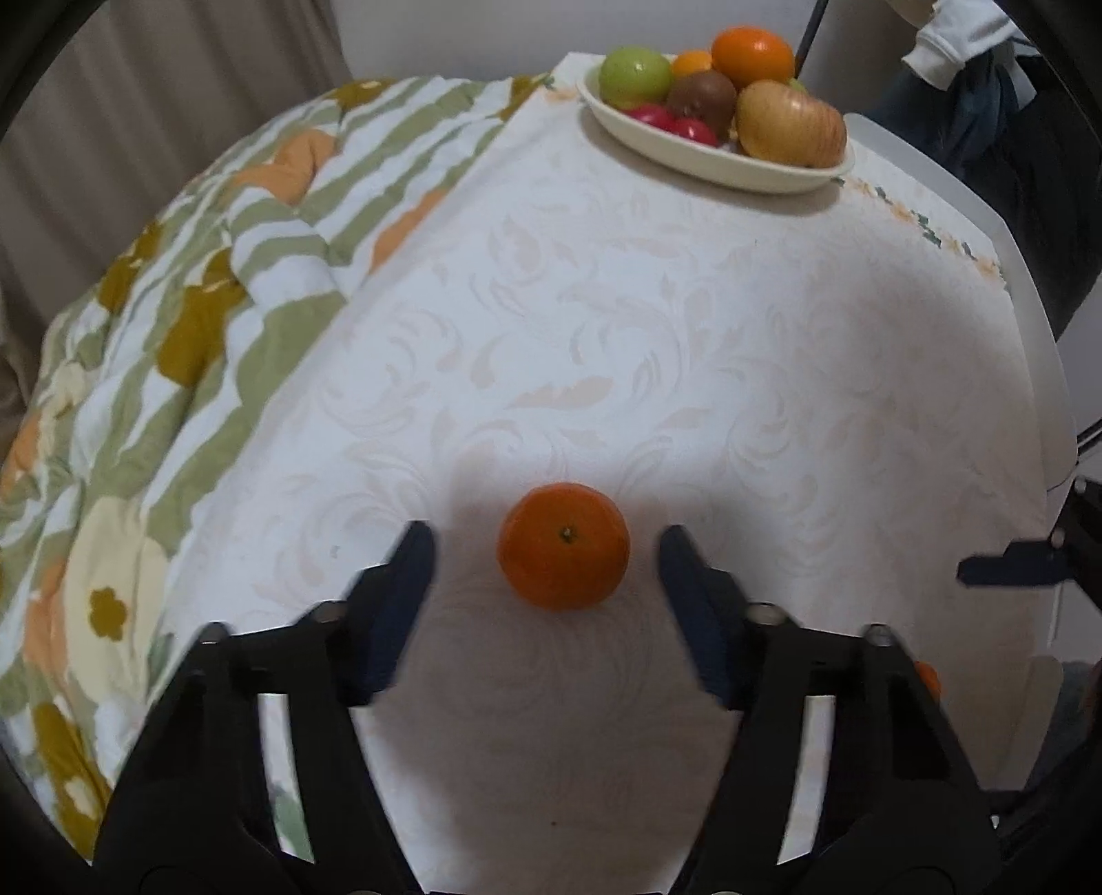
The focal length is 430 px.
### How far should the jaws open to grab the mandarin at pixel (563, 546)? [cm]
Approx. 3.5 cm

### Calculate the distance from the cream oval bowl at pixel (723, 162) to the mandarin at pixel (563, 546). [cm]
Approx. 20.1 cm

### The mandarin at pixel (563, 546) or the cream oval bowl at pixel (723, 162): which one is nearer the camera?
The mandarin

